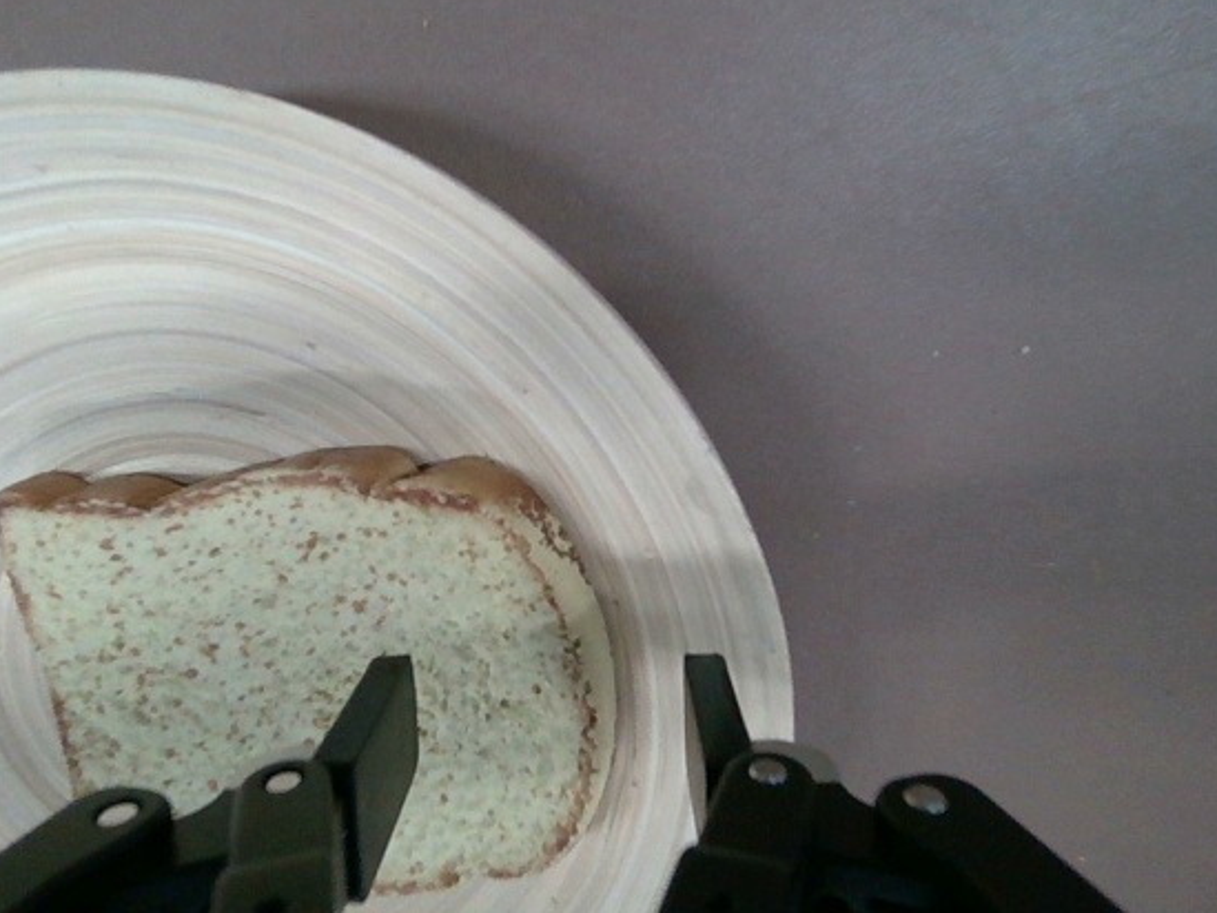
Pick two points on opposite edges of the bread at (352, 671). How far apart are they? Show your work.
Actual span ~ 13.6 cm
Opposite edges: (52, 696), (608, 650)
Span in pixels = sqrt((608 - 52)**2 + (696 - 650)**2) = 558 px
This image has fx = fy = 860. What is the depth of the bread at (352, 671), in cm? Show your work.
Distance = focal length * actual span / span in pixels = 860 * 13.6 / 558 = 21.0 cm
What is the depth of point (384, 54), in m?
0.208
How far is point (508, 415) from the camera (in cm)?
18.7
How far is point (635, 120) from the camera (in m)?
0.207
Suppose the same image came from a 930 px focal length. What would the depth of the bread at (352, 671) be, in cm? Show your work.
Distance = focal length * actual span / span in pixels = 930 * 13.6 / 558 = 22.7 cm
